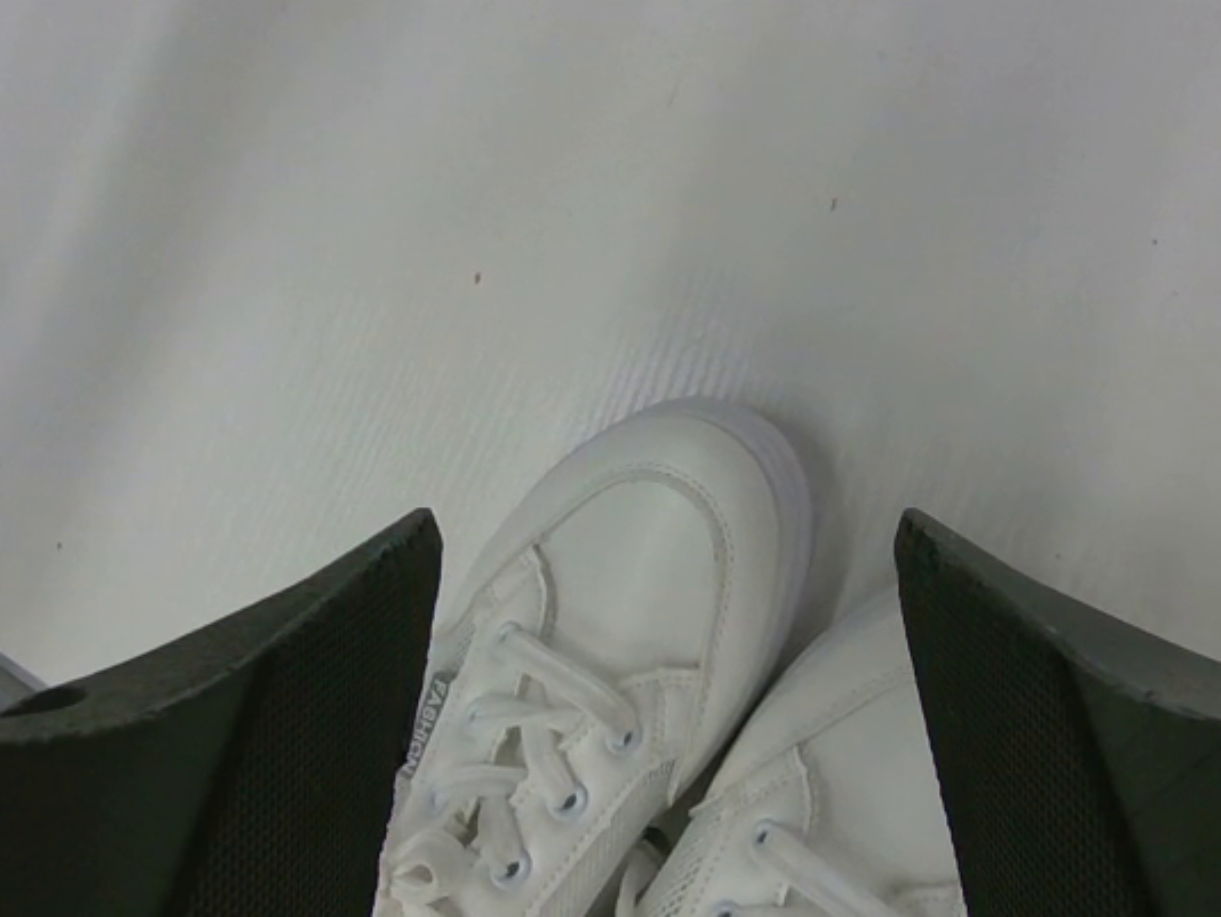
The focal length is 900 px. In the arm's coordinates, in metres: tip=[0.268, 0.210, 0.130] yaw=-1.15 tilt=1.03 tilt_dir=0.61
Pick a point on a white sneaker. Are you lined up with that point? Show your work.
White sneaker: pixel (611, 639)
Where the gripper would land if lowered vertically: (759, 529)
Error right in the picture: about -0.035 m
Error up in the picture: about -0.026 m
Picture right, in the arm's axes = (cos(yaw), sin(yaw)) = (cos(-1.15), sin(-1.15)) = (0.408, -0.913)
Picture up, in the arm's axes = (-sin(yaw), cos(yaw)) = (0.913, 0.408)
Move = error right * picture right + error up * picture up = -0.035 * (0.408, -0.913) + (-0.026) * (0.913, 0.408) = (-0.038, 0.021) m
Goal = tip + move = (0.268, 0.210) + (-0.038, 0.021) = (0.230, 0.231) m
Distance to move = sqrt((-0.038)^2 + 0.021^2) = 0.043 m
Lined up (within 0.02 m)? 0.043 >= 0.02, so no
